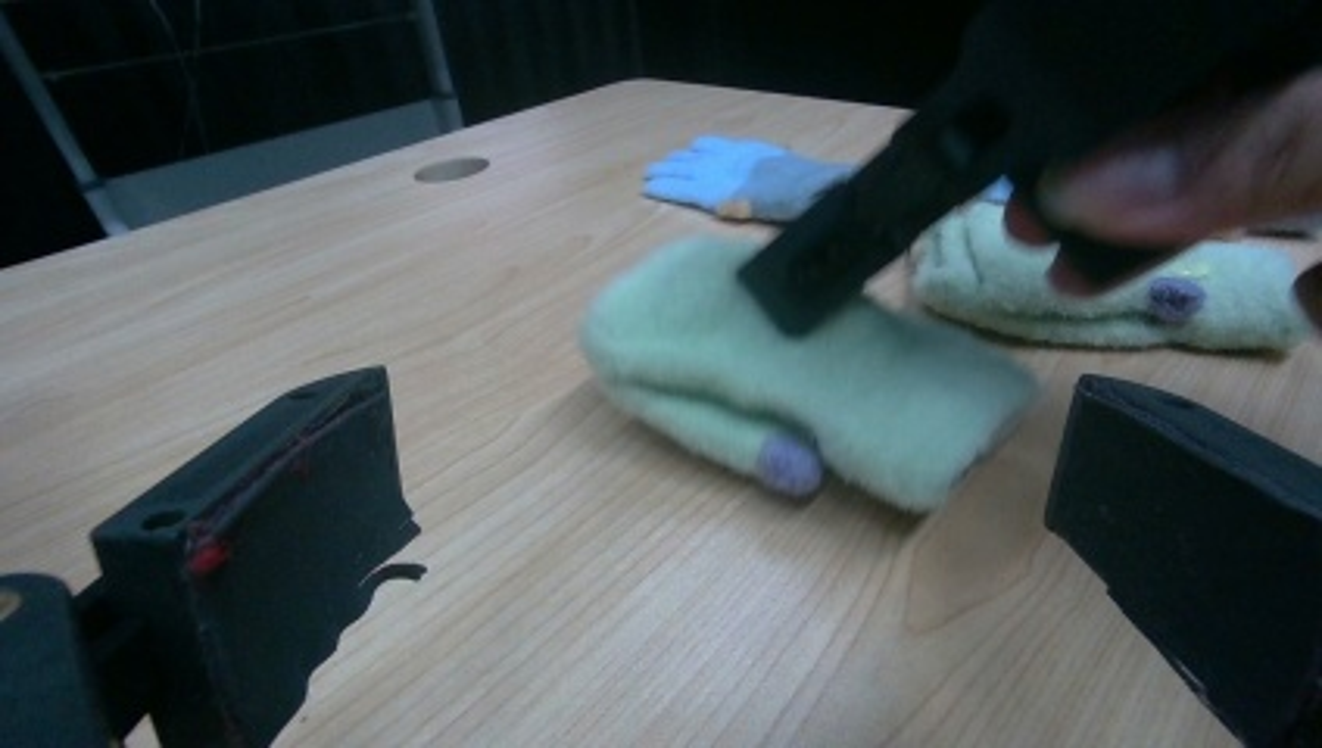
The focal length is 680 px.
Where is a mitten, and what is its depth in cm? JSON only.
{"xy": [874, 400], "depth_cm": 16.6}
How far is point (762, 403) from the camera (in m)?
0.176
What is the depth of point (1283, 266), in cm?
22.8
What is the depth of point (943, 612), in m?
0.147
